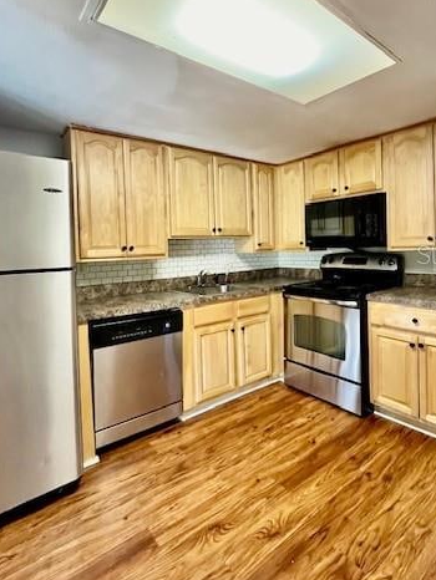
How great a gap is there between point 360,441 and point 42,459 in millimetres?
1906

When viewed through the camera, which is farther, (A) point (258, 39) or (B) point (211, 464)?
(B) point (211, 464)

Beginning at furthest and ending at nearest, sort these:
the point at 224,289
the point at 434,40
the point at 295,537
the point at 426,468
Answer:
the point at 224,289 > the point at 426,468 > the point at 295,537 > the point at 434,40

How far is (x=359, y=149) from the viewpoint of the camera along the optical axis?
8.70ft

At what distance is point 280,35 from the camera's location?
1.25 metres

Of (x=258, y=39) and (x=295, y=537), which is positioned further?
(x=295, y=537)

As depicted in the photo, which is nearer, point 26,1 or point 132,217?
point 26,1

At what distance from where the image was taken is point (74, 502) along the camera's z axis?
1.97 m

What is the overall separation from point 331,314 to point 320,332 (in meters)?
0.23

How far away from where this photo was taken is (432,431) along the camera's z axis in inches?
91.3

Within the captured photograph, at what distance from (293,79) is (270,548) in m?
2.22

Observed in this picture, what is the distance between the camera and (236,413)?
9.14 feet

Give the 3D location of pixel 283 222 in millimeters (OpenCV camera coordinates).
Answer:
(692, -734, 3450)

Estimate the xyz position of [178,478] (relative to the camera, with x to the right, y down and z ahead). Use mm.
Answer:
(-218, 1063, 2083)

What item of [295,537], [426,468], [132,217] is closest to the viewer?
[295,537]

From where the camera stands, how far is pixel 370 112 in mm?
2076

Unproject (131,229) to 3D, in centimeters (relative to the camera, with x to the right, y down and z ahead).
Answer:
(-65, -48, 256)

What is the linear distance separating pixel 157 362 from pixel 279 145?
2.02 m

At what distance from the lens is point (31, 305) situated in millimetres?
1763

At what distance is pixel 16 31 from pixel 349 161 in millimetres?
2440

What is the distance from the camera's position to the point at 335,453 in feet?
7.26

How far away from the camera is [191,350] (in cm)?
266

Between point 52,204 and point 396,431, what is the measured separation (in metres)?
2.62
